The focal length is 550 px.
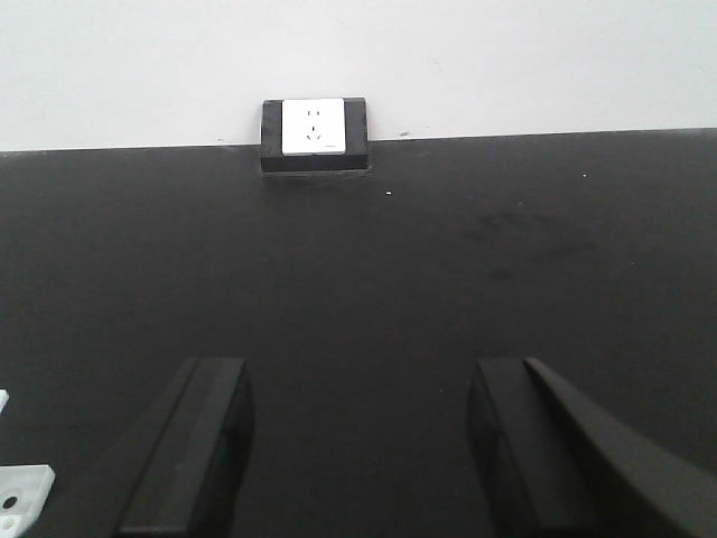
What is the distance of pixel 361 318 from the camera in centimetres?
52.6

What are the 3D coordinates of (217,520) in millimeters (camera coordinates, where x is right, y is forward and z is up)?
(-22, 86, -42)

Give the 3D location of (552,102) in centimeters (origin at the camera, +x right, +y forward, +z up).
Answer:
(28.0, 79.8, 21.4)

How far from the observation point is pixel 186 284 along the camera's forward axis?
0.574 meters

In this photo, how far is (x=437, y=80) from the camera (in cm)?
77.3

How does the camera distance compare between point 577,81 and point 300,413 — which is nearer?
point 300,413

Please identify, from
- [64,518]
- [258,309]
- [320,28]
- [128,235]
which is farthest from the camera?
[320,28]

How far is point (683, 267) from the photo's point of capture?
57.0 cm

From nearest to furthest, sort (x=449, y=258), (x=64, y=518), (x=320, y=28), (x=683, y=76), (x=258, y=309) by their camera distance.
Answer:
(x=64, y=518) → (x=258, y=309) → (x=449, y=258) → (x=320, y=28) → (x=683, y=76)

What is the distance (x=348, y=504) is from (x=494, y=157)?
53.3cm

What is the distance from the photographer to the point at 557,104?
2.625ft

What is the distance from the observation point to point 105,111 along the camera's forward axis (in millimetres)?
788

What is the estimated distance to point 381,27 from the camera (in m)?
0.729

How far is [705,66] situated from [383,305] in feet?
1.959

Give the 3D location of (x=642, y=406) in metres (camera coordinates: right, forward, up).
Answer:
(0.223, 0.436, -0.121)

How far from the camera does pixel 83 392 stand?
465 mm

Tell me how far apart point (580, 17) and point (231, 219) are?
52.2cm

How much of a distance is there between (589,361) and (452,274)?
0.158 metres

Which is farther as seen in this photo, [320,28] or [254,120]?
[254,120]

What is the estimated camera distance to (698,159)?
2.457 ft

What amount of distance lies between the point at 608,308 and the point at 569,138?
0.366 m

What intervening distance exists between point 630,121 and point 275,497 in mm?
724

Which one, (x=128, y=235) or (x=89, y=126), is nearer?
(x=128, y=235)
